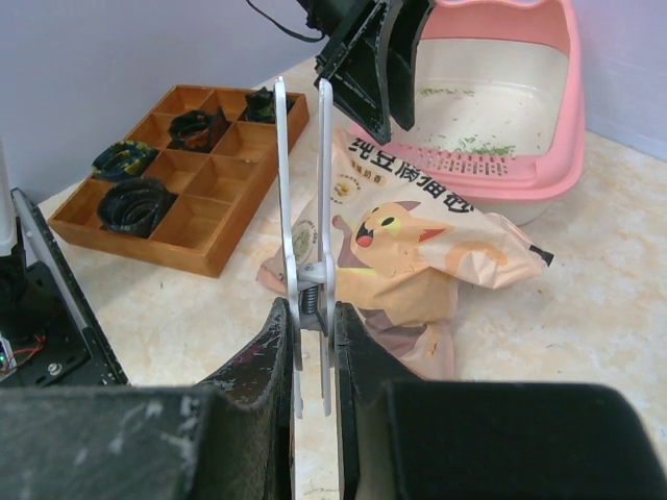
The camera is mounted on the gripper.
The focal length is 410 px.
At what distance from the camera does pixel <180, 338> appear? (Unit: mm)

It's roughly 476 millimeters from the lens.

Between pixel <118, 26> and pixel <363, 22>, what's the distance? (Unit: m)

Roughly 0.510 meters.

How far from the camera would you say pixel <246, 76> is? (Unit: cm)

Depth: 84.6 centimeters.

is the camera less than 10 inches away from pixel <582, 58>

No

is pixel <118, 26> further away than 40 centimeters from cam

Yes

